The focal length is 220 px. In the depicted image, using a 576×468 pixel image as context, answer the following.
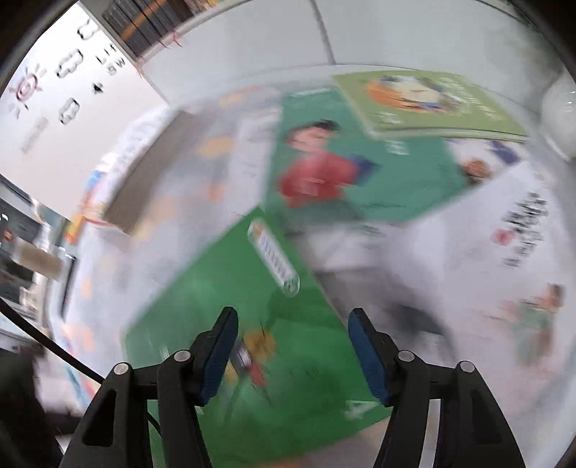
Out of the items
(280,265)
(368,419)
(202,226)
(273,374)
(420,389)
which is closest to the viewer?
(420,389)

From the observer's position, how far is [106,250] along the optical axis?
261mm

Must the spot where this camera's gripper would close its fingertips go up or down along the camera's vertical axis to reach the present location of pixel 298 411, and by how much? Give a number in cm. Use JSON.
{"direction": "down", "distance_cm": 6.7}

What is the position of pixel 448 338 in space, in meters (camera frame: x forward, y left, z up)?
(0.107, -0.100, -0.054)

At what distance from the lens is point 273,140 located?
20.8 centimetres

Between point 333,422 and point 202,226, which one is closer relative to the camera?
point 333,422

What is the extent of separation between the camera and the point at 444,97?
16.3cm

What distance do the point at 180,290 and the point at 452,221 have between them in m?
0.229

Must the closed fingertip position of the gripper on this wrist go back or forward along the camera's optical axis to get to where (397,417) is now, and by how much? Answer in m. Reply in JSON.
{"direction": "back", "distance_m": 0.084}

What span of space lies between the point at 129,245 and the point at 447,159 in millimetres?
363

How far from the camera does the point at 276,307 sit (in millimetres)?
149

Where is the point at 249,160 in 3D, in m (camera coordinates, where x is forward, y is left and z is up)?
(0.209, 0.041, 0.095)

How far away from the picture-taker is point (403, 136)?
0.159m

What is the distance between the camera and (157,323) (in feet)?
0.587

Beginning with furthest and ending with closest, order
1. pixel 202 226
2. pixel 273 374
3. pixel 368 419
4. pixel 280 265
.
1. pixel 202 226
2. pixel 280 265
3. pixel 273 374
4. pixel 368 419

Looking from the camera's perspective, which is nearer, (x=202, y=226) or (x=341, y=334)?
(x=341, y=334)

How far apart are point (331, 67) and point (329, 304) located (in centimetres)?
35.4

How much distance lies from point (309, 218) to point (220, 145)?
6.67 inches

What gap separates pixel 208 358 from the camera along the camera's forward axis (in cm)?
7.3

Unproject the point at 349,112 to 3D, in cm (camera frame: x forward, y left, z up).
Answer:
(18.8, -6.1, 14.5)

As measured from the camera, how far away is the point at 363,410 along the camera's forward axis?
0.108 meters

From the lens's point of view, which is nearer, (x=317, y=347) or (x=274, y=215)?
(x=317, y=347)

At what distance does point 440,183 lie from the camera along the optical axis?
0.136m

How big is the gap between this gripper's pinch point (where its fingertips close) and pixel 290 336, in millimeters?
21

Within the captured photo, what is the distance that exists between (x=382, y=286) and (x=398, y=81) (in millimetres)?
255

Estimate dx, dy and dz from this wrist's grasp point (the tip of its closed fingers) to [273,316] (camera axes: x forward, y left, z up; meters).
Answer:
(0.019, 0.012, -0.006)

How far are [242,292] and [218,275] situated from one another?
2.7 centimetres
